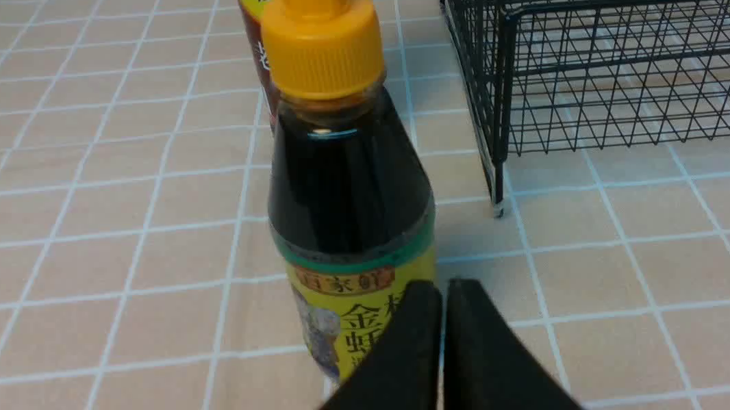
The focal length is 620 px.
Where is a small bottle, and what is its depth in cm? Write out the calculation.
Position in the image: (350, 188)
Opposite edges: (273, 157), (403, 126)
Apparent size = √((403 - 273)² + (157 - 126)²) = 134 px
Physical size ≈ 3.9 cm
Distance from the camera = focal length × physical size / apparent size = 620 × 3.9 / 134 = 18.0 cm
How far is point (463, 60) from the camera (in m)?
0.409
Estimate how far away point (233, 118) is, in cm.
39.1
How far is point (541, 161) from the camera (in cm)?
35.8
